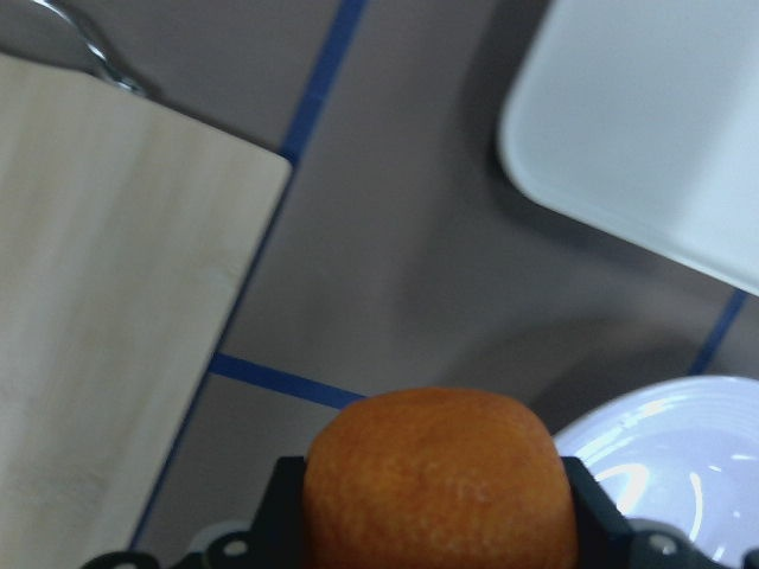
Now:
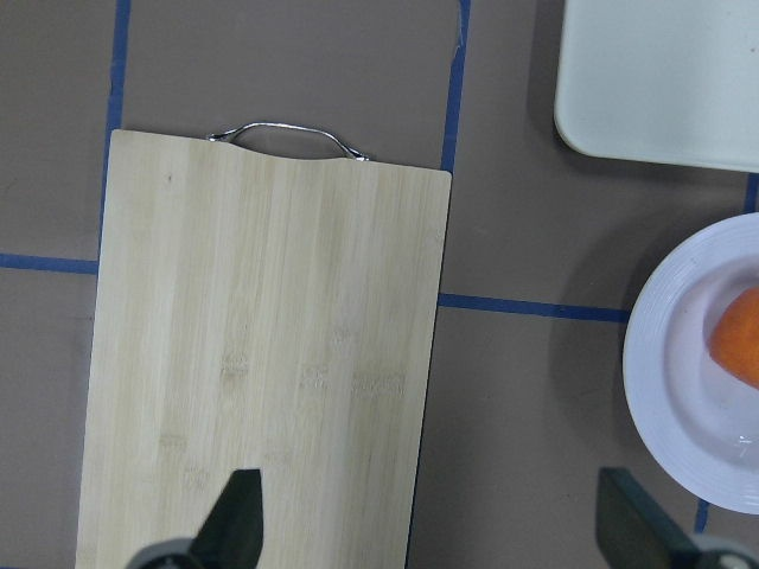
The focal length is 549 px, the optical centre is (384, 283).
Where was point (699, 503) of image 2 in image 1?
out of view
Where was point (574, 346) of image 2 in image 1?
hidden
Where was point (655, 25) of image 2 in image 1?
out of view
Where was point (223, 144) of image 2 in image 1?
out of view
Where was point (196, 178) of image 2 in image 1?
out of view
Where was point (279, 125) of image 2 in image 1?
out of view
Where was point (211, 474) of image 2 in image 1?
out of view
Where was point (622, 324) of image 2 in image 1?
hidden
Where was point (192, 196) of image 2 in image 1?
out of view
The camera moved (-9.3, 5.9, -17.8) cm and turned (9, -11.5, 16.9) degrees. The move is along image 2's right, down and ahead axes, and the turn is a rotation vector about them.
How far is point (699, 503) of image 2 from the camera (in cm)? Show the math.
Match in image 1: out of view, so can't triangulate
Estimated depth: about 44.4 cm
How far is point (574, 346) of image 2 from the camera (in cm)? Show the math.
Match in image 1: hidden, so can't triangulate
Estimated depth: about 42.5 cm
